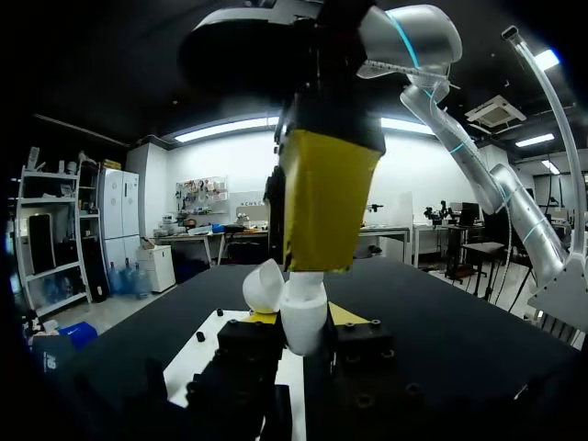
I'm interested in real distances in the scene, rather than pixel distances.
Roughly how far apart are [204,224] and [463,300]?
3519mm

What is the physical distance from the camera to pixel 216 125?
2534 mm

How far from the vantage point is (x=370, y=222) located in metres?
3.006

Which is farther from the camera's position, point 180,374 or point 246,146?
point 246,146

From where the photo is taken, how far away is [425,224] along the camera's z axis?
2645 millimetres

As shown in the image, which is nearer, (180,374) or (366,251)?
(180,374)

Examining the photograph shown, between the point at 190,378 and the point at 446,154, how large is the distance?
452.5 cm

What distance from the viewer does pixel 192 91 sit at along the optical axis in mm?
2253

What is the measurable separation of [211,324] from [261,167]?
3.146 m

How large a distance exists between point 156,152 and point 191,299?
394.8 cm

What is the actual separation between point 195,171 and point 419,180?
4156 millimetres

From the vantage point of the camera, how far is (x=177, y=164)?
3.069 meters

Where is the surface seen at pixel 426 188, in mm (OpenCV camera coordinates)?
(2201, -788, 3041)

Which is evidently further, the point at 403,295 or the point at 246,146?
the point at 246,146

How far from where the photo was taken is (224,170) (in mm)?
3078

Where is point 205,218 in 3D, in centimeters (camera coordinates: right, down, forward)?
(-179.5, -23.2, 307.0)

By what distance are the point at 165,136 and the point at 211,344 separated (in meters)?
4.032

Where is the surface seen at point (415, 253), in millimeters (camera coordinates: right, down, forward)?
(1683, 338, 2678)

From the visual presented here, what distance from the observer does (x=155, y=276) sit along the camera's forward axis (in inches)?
76.60

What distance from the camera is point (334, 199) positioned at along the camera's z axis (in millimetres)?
65

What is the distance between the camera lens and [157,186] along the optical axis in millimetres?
2832

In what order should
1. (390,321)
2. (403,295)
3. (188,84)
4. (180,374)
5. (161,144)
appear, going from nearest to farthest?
(180,374) < (390,321) < (403,295) < (188,84) < (161,144)

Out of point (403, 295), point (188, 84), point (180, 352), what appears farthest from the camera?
point (188, 84)
